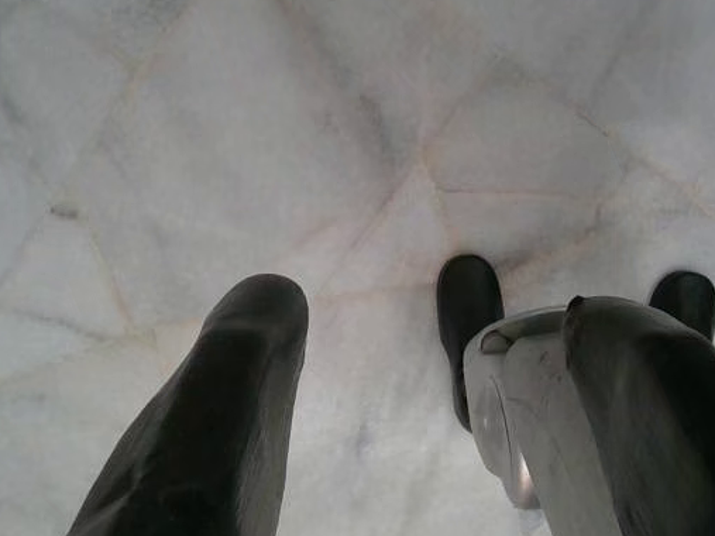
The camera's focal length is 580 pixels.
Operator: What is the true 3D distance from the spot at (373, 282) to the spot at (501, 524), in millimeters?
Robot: 307 mm
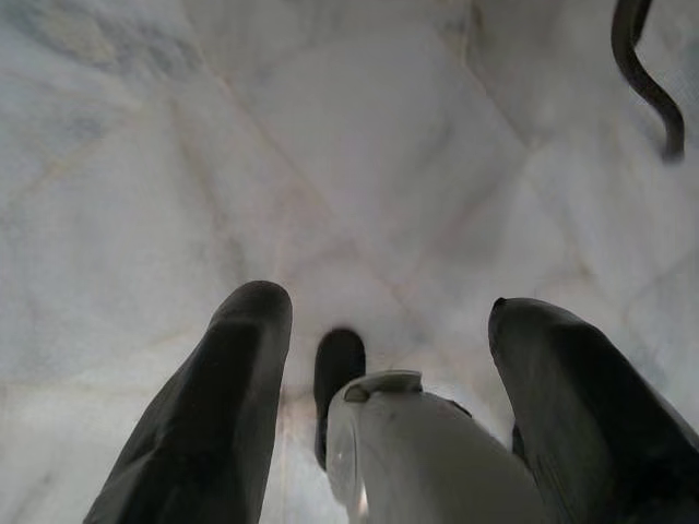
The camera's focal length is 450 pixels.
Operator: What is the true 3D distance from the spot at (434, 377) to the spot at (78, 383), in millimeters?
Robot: 473 mm
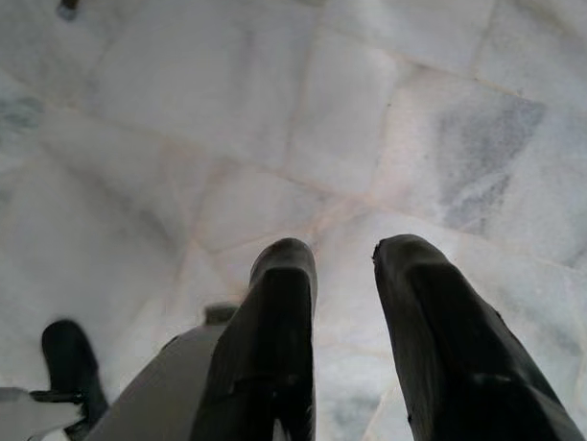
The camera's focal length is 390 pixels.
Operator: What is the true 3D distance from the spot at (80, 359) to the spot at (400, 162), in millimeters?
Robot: 587 mm
